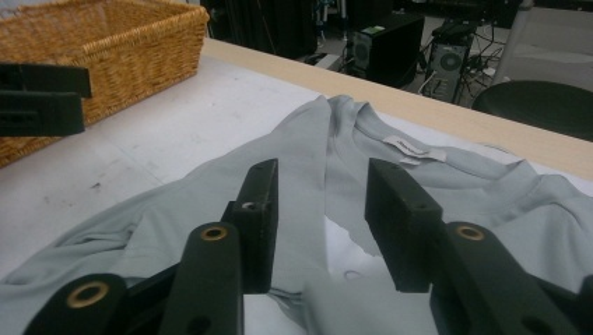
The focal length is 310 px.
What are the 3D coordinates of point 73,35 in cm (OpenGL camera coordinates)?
(-39.8, 23.5, -53.9)

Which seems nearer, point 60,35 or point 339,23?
point 60,35

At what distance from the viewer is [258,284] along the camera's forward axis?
0.08 meters

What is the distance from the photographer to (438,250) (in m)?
0.07

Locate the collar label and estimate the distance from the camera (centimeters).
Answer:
(413, 148), 26.9 centimeters

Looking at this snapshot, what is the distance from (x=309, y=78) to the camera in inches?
16.83

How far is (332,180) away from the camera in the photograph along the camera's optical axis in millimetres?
247

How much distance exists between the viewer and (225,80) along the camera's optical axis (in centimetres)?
42.0

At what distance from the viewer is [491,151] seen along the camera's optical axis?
0.27 meters

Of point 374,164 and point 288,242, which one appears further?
point 288,242

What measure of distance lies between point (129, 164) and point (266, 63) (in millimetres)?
273

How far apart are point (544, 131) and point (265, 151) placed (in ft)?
0.94

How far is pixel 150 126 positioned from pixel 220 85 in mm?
110

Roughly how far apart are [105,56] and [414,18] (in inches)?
61.04

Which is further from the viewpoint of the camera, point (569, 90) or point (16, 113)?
point (569, 90)

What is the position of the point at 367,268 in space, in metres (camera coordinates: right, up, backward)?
(0.045, -0.065, -0.194)

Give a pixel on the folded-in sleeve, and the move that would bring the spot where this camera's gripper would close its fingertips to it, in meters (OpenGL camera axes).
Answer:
(230, 189), offset (-0.061, -0.011, -0.129)

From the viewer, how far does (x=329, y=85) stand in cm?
40.9

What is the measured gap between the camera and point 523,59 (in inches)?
59.79
